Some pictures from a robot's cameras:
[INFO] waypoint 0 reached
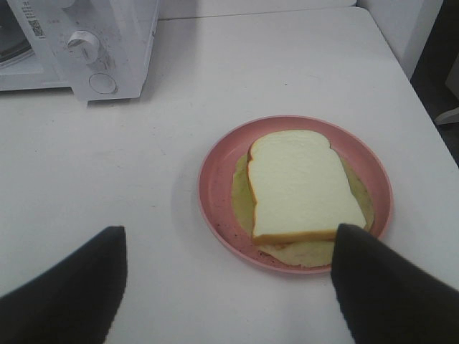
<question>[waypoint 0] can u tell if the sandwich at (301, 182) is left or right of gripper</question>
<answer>right</answer>
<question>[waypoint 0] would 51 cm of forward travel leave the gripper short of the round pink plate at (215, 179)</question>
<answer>no</answer>
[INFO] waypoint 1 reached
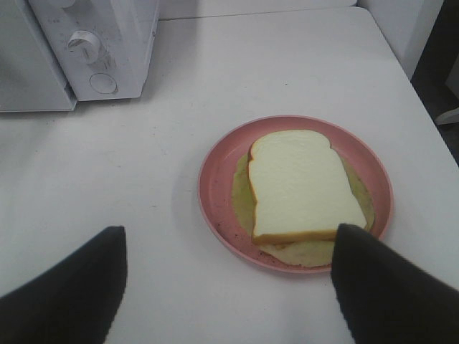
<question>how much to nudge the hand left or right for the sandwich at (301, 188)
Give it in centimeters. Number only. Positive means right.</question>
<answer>+7.9</answer>
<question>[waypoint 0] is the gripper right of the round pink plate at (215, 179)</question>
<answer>yes</answer>
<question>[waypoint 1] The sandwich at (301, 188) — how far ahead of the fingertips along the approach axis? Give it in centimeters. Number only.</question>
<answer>23.0</answer>
